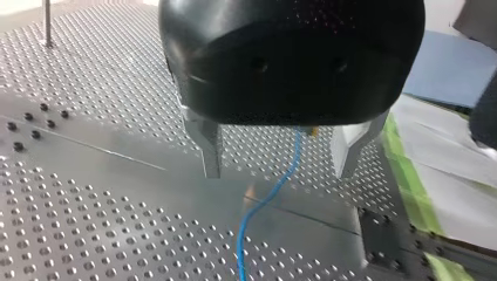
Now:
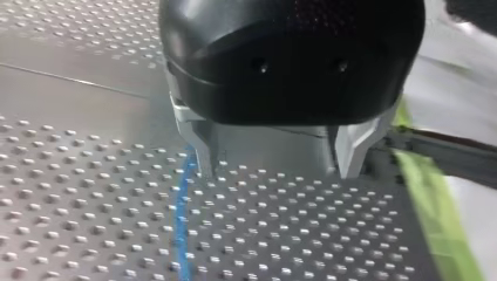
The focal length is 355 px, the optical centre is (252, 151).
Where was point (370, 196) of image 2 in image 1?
out of view
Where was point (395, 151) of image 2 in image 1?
[427, 255]
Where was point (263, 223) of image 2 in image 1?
out of view
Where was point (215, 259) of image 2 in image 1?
out of view
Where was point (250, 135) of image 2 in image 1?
[289, 223]
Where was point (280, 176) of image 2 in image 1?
[316, 262]
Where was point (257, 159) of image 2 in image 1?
[295, 244]
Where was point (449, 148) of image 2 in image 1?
[478, 257]
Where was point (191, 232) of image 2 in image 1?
out of view
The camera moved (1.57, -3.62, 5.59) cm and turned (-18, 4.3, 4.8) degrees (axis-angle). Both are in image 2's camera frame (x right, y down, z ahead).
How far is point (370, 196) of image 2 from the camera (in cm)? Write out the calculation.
In image 1: out of view, so can't triangulate
Estimated depth: about 37.3 cm
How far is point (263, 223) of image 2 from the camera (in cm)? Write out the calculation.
In image 1: out of view, so can't triangulate
Estimated depth: about 31.8 cm
